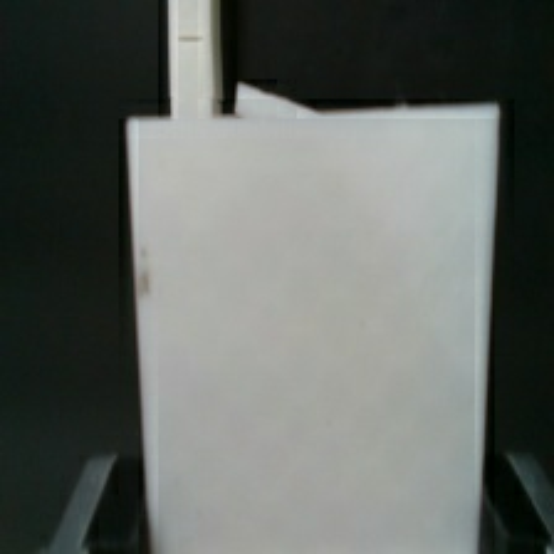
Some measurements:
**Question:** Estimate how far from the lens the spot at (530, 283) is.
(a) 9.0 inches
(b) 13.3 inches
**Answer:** a

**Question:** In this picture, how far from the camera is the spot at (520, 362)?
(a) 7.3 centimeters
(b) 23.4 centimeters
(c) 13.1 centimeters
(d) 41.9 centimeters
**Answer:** b

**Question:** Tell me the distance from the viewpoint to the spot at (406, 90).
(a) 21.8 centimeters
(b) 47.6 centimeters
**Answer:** a

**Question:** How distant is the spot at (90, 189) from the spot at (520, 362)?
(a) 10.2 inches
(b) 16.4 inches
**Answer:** a

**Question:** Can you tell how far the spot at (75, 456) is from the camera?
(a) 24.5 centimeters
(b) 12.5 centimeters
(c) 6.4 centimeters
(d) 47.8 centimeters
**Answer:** a

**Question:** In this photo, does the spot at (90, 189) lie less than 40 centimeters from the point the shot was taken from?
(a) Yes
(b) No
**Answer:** a

